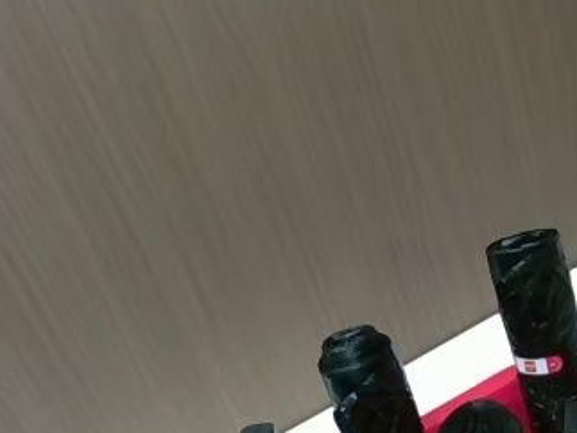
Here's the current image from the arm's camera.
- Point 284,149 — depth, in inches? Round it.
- 22 in
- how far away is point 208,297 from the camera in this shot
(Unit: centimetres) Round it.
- 57 cm
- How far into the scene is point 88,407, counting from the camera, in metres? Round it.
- 0.55 m
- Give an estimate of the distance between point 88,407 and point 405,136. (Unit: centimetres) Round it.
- 33 cm
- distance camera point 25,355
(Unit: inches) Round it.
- 21 in
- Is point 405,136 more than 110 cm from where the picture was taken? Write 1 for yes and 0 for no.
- 0
